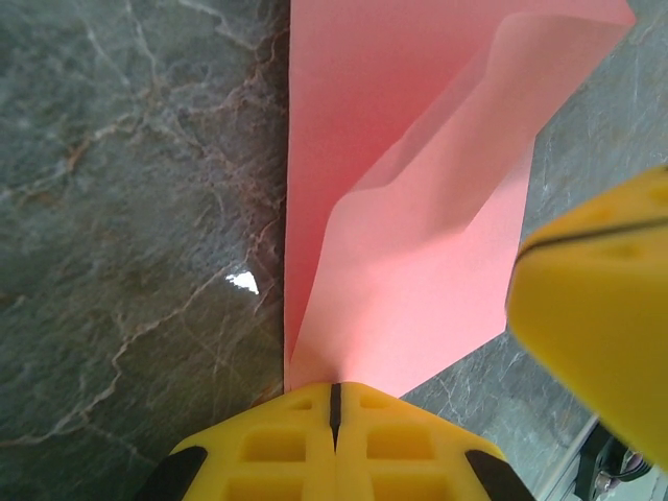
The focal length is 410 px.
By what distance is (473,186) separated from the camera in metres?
0.11

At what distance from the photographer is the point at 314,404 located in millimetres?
79

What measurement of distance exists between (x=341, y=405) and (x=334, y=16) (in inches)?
2.74

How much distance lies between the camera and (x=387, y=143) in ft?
0.28

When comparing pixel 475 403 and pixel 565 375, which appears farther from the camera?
pixel 475 403

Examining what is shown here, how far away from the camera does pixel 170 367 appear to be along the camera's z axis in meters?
0.07

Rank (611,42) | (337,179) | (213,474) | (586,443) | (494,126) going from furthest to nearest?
(586,443) → (611,42) → (494,126) → (337,179) → (213,474)

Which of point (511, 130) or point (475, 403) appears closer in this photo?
point (511, 130)

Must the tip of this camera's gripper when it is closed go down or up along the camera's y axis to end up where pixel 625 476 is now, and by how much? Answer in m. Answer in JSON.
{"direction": "down", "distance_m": 0.129}

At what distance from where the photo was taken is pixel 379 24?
0.07 metres

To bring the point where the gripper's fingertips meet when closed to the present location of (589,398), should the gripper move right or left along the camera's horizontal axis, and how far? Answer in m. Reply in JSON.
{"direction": "right", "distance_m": 0.038}

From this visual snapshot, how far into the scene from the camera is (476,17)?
9.4 centimetres

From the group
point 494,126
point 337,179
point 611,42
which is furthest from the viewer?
point 611,42

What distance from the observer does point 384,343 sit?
0.335ft

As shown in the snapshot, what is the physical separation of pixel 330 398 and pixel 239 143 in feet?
0.17

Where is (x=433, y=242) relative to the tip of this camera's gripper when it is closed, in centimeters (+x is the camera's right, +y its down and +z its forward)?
(2.6, -3.7, 1.1)

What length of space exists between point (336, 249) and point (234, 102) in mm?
34

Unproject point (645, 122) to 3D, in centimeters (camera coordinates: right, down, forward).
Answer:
(14.9, -6.1, 19.1)

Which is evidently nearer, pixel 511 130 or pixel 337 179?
pixel 337 179

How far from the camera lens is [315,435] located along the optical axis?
67 mm

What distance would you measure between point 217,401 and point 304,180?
0.04 m

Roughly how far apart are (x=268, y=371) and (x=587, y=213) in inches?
2.58

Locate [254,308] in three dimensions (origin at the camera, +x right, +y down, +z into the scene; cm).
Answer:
(-1.4, 1.0, 7.5)

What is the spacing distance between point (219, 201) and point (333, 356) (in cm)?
4.4

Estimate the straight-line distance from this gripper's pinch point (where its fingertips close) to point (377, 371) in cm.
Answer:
1.5

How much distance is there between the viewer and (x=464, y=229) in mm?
114

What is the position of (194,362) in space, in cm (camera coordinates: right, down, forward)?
(-2.3, 1.9, 7.0)
